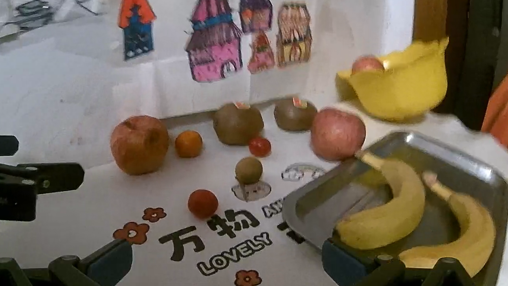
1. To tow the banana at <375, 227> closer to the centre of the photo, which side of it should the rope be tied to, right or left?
left
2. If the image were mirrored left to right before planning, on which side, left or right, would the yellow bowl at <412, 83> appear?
left
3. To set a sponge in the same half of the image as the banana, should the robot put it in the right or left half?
right
